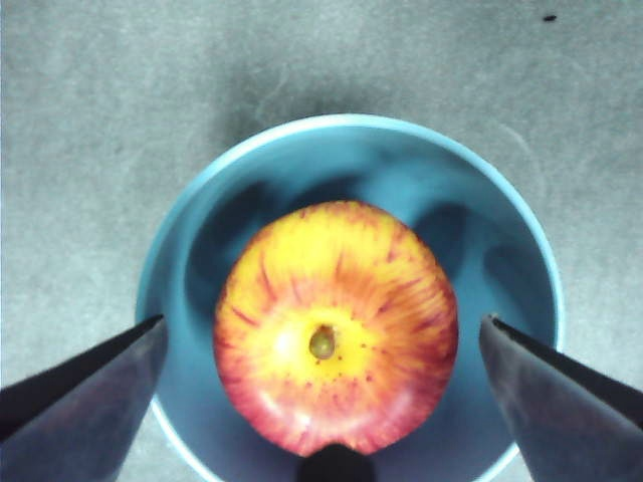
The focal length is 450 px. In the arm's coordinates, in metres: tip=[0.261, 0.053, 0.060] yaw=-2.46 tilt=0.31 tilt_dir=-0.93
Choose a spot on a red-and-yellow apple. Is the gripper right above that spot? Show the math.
Red-and-yellow apple: pixel (337, 342)
Where the gripper would land: (329, 326)
Gap right in the picture ~ 0.002 m
Gap up in the picture ~ -0.001 m
Picture right, in the arm's axes = (cos(yaw), sin(yaw)) = (cos(-2.46), sin(-2.46)) = (-0.777, -0.630)
Picture up, in the arm's axes = (-sin(yaw), cos(yaw)) = (0.630, -0.777)
Move = gap right * picture right + gap up * picture up = 0.002 * (-0.777, -0.630) + (-0.001) * (0.630, -0.777) = (-0.002, 0.000) m
New position = tip + move = (0.261, 0.053) + (-0.002, 0.000) = (0.259, 0.053) m
Distance to move = sqrt((-0.002)**2 + 0.000**2) = 0.002 m
Lined up (within 0.02 m)? 0.002 < 0.02, so yes
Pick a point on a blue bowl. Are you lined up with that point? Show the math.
Blue bowl: pixel (482, 252)
Where the gripper would land: (329, 326)
Gap right in the picture ~ 0.053 m
Gap up in the picture ~ 0.021 m
Picture right, in the arm's axes = (cos(yaw), sin(yaw)) = (cos(-2.46), sin(-2.46)) = (-0.777, -0.630)
Picture up, in the arm's axes = (-sin(yaw), cos(yaw)) = (0.630, -0.777)
Move = gap right * picture right + gap up * picture up = 0.053 * (-0.777, -0.630) + 0.021 * (0.630, -0.777) = (-0.028, -0.050) m
New position = tip + move = (0.261, 0.053) + (-0.028, -0.050) = (0.233, 0.003) m
Distance to move = sqrt((-0.028)**2 + (-0.050)**2) = 0.057 m
Lined up (within 0.02 m)? 0.057 >= 0.02, so no
